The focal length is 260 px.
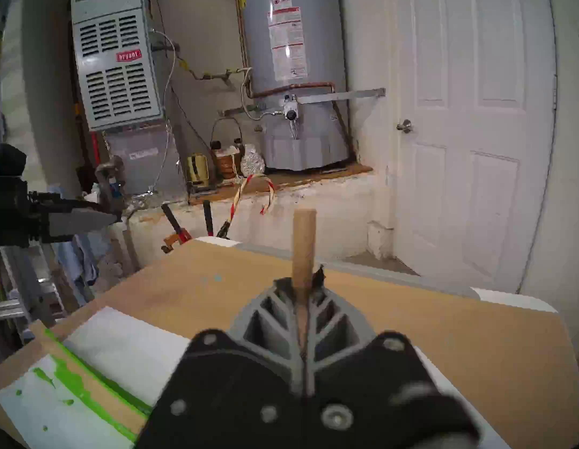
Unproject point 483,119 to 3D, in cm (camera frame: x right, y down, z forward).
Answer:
(76.1, -41.0, 89.6)

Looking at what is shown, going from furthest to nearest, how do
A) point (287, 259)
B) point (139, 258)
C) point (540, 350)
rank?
point (139, 258) > point (287, 259) > point (540, 350)

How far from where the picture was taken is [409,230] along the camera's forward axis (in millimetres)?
1508

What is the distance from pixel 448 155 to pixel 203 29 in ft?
5.950

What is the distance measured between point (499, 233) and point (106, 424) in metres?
1.268

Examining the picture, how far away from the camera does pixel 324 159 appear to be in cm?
159.8

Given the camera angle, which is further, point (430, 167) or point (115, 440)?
point (430, 167)

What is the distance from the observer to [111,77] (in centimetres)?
105.3

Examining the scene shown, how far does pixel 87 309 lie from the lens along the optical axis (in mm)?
366

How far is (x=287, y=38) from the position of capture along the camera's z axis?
4.402 ft

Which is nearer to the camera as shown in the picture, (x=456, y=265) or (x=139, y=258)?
(x=456, y=265)

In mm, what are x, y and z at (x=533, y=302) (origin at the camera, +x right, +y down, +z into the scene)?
(319, 105, 284)

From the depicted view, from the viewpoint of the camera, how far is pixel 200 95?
72.92 inches

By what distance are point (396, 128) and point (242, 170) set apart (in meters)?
0.987

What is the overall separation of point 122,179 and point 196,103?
829mm

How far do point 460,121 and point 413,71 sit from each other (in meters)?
0.381

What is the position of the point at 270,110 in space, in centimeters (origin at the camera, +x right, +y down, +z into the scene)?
(-11.7, -69.0, 154.0)

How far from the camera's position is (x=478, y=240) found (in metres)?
1.051

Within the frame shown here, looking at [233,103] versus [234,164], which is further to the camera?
[233,103]

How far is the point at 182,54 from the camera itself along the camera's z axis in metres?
1.694

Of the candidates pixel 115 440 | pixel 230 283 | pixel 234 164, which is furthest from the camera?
pixel 234 164

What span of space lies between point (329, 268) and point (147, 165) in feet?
4.475

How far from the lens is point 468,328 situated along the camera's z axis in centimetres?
27.4
